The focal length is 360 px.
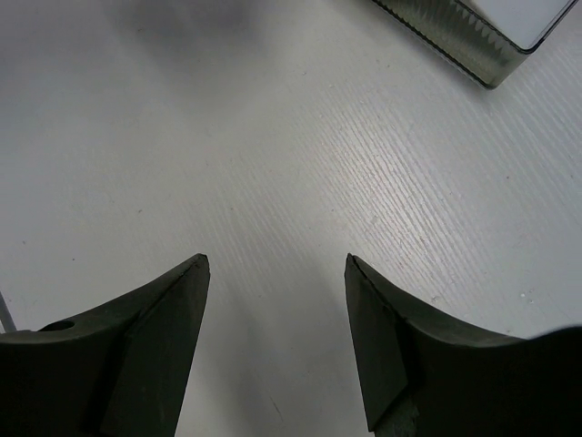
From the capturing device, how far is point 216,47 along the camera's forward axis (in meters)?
0.268

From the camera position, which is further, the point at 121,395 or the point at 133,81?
the point at 133,81

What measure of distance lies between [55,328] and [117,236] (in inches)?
8.28

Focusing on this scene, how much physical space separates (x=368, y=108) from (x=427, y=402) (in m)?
0.216

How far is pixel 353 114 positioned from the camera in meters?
0.248

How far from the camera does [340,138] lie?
248 millimetres

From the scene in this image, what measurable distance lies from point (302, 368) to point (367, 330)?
0.146 metres

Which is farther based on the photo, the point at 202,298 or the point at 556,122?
the point at 556,122

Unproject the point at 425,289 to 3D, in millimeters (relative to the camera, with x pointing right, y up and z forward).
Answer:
(87, -42, 231)

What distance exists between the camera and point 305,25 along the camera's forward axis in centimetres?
25.8

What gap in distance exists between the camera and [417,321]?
0.081m

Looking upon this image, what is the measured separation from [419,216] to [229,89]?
16.4 centimetres

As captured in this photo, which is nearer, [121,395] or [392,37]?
[121,395]

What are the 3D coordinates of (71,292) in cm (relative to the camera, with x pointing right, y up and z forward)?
(-16.9, -5.3, 27.1)

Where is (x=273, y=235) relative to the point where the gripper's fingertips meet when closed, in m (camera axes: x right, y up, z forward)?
(-0.006, 0.009, 0.100)

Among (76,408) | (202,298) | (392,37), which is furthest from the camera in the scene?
(392,37)

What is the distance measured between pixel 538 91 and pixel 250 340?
0.830 ft

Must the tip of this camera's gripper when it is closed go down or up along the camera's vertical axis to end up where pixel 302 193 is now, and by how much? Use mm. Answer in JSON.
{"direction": "up", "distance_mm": 38}

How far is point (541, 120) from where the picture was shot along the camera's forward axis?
22.8 centimetres

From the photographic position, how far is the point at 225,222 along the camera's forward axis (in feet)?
0.839

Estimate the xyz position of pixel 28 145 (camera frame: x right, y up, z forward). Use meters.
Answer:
(-0.214, 0.064, 0.287)

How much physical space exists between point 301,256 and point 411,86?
13.9 cm

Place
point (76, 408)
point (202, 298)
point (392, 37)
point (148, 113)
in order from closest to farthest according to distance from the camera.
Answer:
point (76, 408) < point (202, 298) < point (392, 37) < point (148, 113)

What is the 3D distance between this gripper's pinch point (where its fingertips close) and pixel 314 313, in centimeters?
10.4

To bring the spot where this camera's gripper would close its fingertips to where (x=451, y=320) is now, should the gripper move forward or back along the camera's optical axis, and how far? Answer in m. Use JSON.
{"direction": "back", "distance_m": 0.066}

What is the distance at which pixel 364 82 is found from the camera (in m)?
0.248

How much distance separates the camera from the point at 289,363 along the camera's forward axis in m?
0.241
